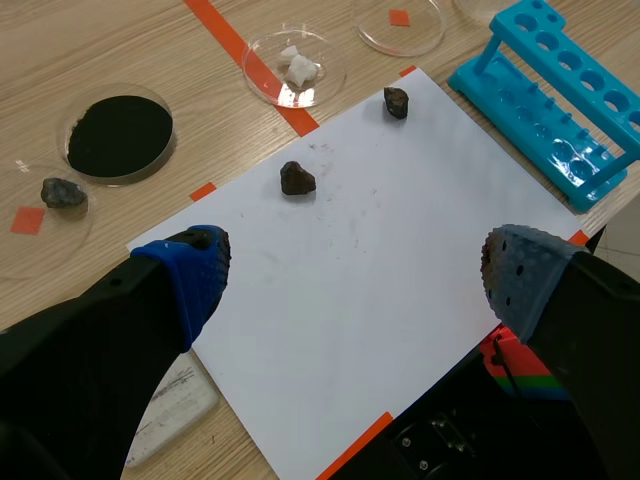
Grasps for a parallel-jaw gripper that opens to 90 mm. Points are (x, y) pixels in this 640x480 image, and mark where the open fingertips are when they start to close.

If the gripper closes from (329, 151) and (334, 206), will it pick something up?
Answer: No

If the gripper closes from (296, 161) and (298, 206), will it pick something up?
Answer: Yes

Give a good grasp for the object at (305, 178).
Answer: [[290, 222], [300, 148]]

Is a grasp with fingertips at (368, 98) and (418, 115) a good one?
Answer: Yes

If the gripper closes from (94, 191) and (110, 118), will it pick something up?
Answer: No

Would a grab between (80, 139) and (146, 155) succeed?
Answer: No

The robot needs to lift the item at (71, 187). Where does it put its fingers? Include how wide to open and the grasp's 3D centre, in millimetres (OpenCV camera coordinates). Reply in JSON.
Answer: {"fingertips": [[61, 226], [74, 176]], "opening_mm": 41, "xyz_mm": [-188, -34, 287]}

